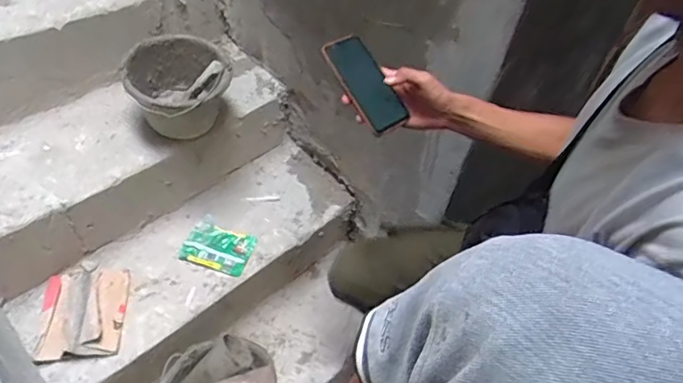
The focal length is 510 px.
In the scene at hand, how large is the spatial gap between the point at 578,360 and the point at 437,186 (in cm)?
91.9

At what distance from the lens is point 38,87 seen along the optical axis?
1.171 metres

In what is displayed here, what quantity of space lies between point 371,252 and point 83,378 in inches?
25.17

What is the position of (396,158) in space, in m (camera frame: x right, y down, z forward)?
(0.133, -0.079, 1.222)

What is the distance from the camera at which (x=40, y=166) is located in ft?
3.625

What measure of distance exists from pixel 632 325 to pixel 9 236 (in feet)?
3.668

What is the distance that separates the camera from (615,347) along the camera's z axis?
7.64 inches

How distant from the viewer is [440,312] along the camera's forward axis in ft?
0.847

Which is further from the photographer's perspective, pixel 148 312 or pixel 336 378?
pixel 336 378

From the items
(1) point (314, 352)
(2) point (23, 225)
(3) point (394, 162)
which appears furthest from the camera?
(1) point (314, 352)

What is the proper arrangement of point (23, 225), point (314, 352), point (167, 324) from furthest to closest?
point (314, 352) > point (167, 324) > point (23, 225)

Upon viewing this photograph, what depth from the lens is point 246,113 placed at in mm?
1356

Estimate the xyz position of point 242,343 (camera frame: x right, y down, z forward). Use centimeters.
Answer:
(-22.4, 34.4, 115.0)

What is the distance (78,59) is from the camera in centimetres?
119.6

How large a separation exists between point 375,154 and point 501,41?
44.1 centimetres

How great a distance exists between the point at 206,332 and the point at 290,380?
25.5 centimetres

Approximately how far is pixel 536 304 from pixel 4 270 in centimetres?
111.1

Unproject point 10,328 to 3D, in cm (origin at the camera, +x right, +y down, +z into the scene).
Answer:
(-69.3, 28.7, 105.9)

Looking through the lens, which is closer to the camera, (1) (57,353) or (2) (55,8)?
(1) (57,353)

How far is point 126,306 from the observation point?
112.2 centimetres

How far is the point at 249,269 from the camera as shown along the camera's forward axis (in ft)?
4.071

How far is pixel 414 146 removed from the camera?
45.23 inches

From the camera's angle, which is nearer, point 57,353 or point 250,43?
point 57,353
